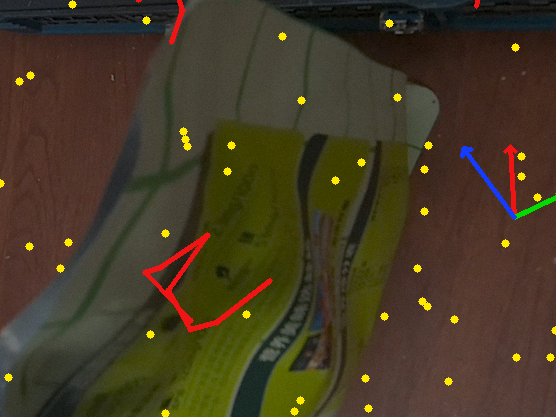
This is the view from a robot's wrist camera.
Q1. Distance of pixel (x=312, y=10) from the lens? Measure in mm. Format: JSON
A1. {"result_mm": 238}

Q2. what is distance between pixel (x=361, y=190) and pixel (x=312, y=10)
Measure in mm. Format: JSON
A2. {"result_mm": 94}

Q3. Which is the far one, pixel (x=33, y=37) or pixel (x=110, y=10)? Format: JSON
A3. {"result": "pixel (x=33, y=37)"}

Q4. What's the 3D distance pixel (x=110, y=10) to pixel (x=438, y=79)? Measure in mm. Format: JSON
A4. {"result_mm": 142}

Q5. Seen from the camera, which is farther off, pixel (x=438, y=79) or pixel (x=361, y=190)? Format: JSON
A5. {"result": "pixel (x=438, y=79)"}

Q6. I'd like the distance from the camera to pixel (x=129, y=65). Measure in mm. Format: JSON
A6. {"result_mm": 300}

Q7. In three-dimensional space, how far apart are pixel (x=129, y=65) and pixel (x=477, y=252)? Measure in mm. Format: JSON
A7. {"result_mm": 179}

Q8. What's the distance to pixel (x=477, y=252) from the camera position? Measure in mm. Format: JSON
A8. {"result_mm": 258}

